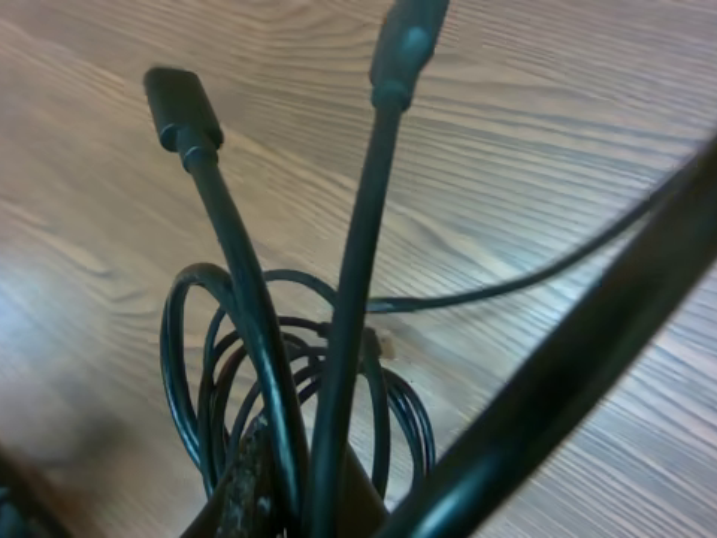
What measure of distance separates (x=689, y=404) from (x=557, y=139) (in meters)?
0.18

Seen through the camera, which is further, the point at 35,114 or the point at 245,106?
the point at 35,114

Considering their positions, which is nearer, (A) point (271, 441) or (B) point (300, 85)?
(A) point (271, 441)

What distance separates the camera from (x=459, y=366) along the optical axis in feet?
1.08

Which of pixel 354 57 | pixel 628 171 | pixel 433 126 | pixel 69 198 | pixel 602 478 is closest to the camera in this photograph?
pixel 602 478

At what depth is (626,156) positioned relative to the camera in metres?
0.32

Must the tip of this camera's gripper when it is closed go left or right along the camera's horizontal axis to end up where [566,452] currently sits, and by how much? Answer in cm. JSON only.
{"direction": "right", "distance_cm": 13.5}

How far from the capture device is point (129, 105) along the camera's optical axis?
1.454 ft

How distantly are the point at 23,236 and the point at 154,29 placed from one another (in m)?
0.24

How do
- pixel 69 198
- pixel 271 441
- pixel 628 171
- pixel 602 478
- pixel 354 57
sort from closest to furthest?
pixel 271 441
pixel 602 478
pixel 628 171
pixel 354 57
pixel 69 198

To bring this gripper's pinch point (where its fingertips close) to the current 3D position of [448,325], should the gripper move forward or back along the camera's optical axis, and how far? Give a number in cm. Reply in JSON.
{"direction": "forward", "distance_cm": 24.1}

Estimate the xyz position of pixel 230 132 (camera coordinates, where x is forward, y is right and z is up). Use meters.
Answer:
(0.407, -0.110, 0.118)

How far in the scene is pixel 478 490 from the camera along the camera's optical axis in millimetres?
52

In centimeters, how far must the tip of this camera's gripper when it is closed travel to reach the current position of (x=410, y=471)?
25.4

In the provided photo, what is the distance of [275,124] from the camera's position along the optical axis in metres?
0.40

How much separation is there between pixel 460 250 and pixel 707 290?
14.1 centimetres

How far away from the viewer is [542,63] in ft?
1.14

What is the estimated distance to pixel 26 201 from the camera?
0.46m

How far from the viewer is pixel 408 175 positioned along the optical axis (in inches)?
14.15

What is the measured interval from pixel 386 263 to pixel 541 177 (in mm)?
118

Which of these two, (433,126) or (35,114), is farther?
(35,114)

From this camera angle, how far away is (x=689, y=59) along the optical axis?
1.064 feet

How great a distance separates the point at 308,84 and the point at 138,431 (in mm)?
319

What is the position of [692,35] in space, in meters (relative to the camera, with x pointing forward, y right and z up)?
(0.326, 0.210, 0.148)

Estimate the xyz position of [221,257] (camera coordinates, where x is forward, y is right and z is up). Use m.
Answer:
(0.390, -0.113, 0.009)

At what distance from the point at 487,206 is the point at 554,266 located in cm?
5.8

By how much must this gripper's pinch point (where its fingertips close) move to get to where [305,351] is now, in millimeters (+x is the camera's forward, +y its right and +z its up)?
(253, -29, -25)
